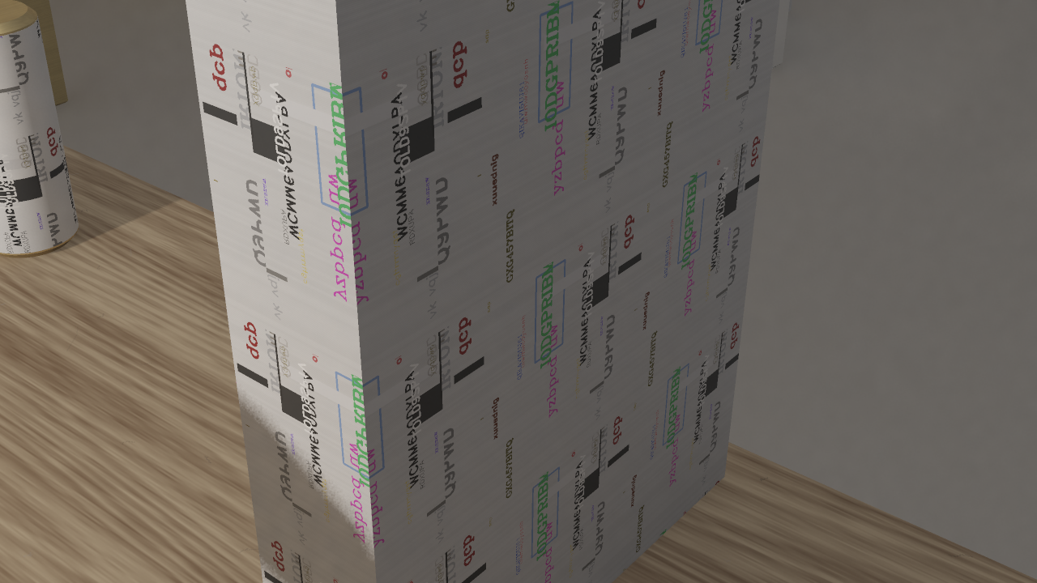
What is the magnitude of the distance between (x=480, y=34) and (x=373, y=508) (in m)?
0.13

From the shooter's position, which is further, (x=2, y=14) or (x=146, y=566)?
(x=2, y=14)

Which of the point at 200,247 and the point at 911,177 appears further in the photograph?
the point at 911,177

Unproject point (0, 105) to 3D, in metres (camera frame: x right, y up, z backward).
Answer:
(-0.270, 0.097, -0.658)

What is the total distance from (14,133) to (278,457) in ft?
1.25

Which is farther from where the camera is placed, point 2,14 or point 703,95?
point 2,14

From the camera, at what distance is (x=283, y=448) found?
36.6 centimetres

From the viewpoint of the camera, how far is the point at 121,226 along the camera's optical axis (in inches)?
29.16

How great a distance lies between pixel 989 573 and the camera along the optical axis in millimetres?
498

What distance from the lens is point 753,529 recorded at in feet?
1.70

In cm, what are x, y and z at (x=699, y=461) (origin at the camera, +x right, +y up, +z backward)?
(7.4, -7.0, -51.9)

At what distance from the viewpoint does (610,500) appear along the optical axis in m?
0.47

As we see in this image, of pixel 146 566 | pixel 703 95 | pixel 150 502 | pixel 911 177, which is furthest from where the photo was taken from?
pixel 911 177

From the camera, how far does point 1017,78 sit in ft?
8.98

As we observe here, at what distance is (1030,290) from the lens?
1.97m

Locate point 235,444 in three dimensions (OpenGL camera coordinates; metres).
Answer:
(-0.126, -0.069, -0.565)

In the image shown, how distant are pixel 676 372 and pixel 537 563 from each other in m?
0.09

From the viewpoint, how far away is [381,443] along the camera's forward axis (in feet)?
1.12

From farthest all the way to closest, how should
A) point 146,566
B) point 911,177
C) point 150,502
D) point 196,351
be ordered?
point 911,177 > point 196,351 > point 150,502 > point 146,566

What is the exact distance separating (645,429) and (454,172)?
17.5cm

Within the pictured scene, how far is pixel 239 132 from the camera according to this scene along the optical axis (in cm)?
31.7

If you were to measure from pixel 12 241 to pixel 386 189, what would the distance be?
0.46m

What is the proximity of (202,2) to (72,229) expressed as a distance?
452mm
